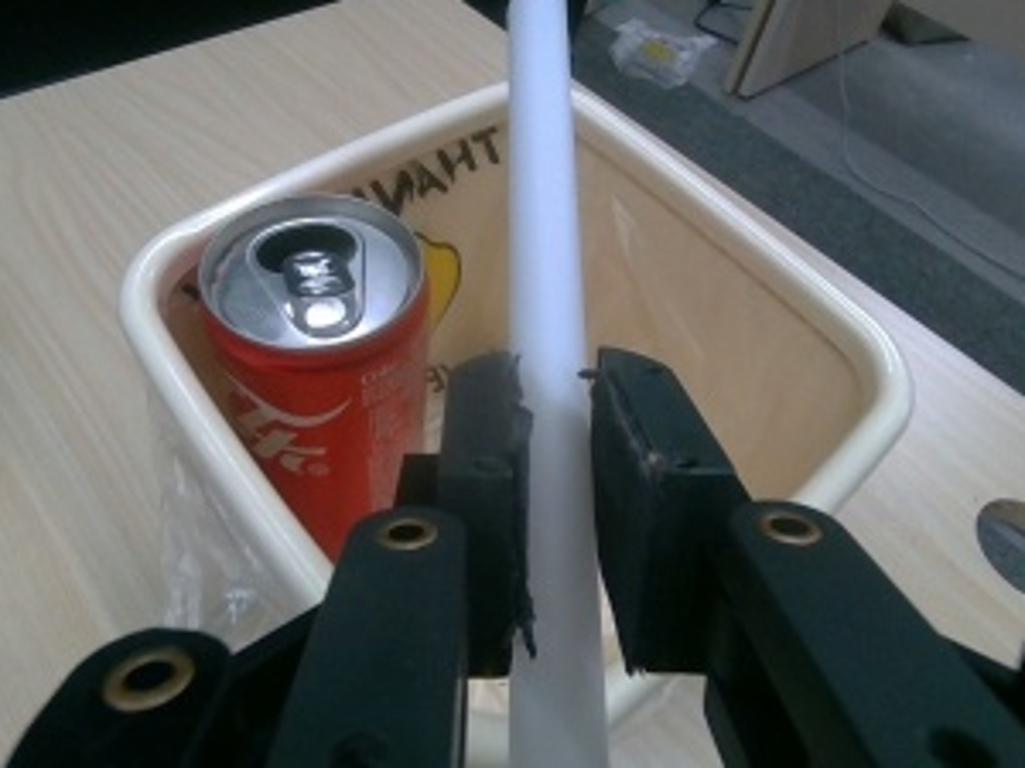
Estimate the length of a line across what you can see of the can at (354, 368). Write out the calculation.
Real size: about 5.0 cm
Edges: (230, 398), (426, 351)
Size in pixels = sqrt((426 - 230)^2 + (398 - 351)^2) = 202 px
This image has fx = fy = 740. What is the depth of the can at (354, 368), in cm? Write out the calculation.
Depth = focal length * real size / size in pixels = 740 * 5.0 / 202 = 18.3 cm
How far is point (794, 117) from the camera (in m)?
1.67
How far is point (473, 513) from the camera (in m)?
0.08
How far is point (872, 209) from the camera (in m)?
1.51
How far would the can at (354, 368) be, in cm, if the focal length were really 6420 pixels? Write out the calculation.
Depth = focal length * real size / size in pixels = 6420 * 5.0 / 202 = 158.9 cm
